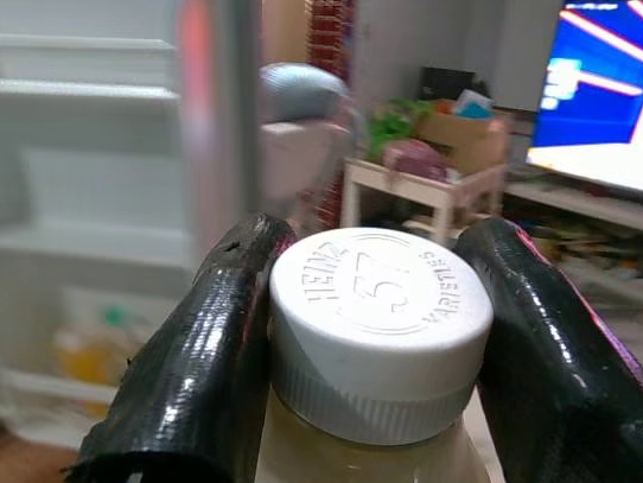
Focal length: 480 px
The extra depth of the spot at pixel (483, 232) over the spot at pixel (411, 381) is 1.0 in.
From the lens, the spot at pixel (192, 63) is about 19.6 in away.
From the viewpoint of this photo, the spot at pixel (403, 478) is 3.0 in away.
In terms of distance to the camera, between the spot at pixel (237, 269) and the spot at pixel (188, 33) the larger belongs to the spot at pixel (188, 33).
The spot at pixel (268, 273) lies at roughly 3.0 in from the camera.
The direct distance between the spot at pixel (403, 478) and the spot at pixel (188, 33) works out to 19.6 in.
